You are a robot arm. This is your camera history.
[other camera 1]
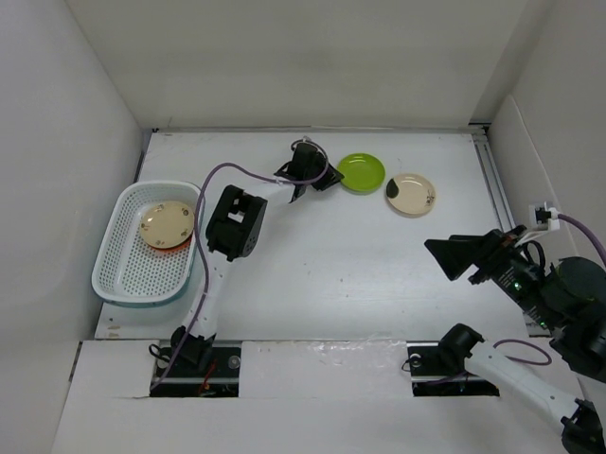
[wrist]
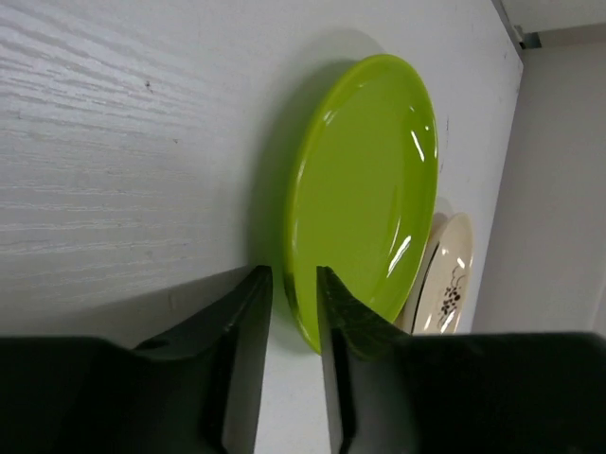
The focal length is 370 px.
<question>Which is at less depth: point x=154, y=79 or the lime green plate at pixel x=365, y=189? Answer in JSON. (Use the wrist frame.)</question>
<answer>{"estimate": "point x=154, y=79"}</answer>
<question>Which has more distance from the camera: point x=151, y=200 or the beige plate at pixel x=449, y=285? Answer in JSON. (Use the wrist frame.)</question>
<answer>{"estimate": "beige plate at pixel x=449, y=285"}</answer>
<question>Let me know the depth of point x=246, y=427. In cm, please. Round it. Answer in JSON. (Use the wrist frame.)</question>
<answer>{"estimate_cm": 10}</answer>
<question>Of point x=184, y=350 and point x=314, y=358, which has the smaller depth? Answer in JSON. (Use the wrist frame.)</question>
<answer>{"estimate": "point x=184, y=350"}</answer>
